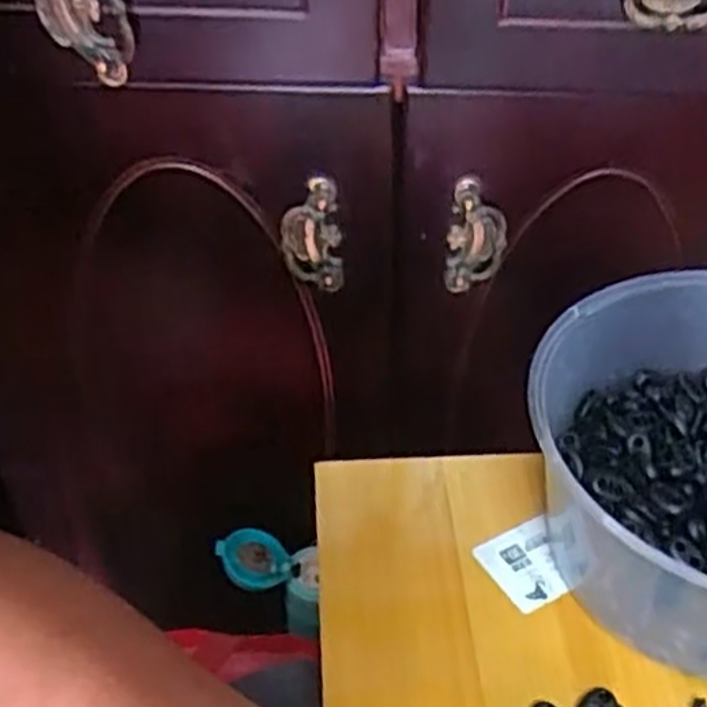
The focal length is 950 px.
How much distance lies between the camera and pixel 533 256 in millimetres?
699

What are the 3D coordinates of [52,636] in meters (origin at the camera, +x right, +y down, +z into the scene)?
(-0.104, 0.099, 0.330)

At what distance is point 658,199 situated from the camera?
2.244 ft

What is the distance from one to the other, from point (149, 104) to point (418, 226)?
0.195 metres

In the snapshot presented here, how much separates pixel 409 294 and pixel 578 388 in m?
0.228

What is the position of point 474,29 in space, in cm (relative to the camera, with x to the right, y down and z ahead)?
(7.3, -18.9, 57.7)

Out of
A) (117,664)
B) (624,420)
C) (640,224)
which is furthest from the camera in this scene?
(640,224)

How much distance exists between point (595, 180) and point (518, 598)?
31.4cm

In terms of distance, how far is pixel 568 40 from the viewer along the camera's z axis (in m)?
0.580

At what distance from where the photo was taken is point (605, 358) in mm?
531

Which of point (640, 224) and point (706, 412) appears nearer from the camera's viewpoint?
point (706, 412)

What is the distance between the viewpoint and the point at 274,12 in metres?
0.575

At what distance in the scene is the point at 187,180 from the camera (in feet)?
2.159

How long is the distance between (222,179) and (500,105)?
190 mm

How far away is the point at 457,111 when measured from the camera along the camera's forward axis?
2.061 ft

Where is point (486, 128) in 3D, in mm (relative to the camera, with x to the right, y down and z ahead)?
(89, -145, 635)

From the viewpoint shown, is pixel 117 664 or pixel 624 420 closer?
pixel 117 664

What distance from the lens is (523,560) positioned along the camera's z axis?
1.620ft

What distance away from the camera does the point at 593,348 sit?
52.1cm

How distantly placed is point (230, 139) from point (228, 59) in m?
0.060

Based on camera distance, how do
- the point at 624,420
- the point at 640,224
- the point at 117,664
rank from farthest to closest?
the point at 640,224 → the point at 624,420 → the point at 117,664

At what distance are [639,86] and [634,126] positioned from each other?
0.032 m
